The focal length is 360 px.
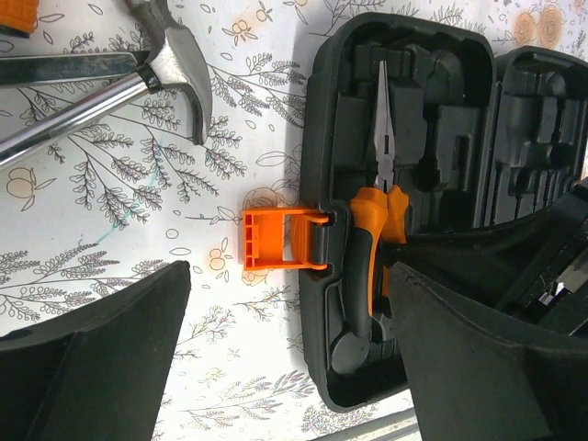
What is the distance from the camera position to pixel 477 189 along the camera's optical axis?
26.4 centimetres

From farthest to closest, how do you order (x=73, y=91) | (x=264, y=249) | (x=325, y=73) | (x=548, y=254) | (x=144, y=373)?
(x=264, y=249) > (x=325, y=73) > (x=73, y=91) > (x=548, y=254) > (x=144, y=373)

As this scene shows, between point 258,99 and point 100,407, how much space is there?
0.17 meters

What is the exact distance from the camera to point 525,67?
0.30 meters

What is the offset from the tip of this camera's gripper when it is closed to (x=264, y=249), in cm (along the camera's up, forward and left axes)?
(0.4, 6.5, 1.5)

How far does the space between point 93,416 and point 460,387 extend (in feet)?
0.28

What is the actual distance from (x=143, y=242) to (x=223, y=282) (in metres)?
0.05

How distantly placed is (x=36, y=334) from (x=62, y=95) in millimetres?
123

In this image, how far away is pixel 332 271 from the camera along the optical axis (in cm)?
21.1

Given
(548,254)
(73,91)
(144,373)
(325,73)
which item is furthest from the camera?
(325,73)

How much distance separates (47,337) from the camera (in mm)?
73

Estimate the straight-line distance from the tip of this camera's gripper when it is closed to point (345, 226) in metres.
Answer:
0.07

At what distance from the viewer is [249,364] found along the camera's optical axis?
0.772ft

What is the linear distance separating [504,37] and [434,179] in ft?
0.49

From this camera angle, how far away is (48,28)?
0.15 m

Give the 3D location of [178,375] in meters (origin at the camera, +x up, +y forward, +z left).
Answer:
(-0.089, 0.212, 0.070)

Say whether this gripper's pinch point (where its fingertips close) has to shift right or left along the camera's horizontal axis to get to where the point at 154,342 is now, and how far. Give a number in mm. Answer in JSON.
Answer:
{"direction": "left", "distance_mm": 41}

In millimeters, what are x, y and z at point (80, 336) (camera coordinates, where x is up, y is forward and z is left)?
(-24, 75, 46)

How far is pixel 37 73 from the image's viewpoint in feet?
0.47

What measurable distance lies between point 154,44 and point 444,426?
7.10 inches

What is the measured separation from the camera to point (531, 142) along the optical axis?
1.036 ft

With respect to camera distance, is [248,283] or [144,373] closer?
[144,373]

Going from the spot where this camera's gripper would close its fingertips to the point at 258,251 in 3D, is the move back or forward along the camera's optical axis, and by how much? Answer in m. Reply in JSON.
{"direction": "forward", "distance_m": 0.064}

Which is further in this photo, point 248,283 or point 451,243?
point 248,283

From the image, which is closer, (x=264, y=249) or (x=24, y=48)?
(x=24, y=48)

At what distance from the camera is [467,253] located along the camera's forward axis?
0.593 ft

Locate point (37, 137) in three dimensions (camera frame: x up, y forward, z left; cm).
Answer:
(3.6, 14.5, 10.6)
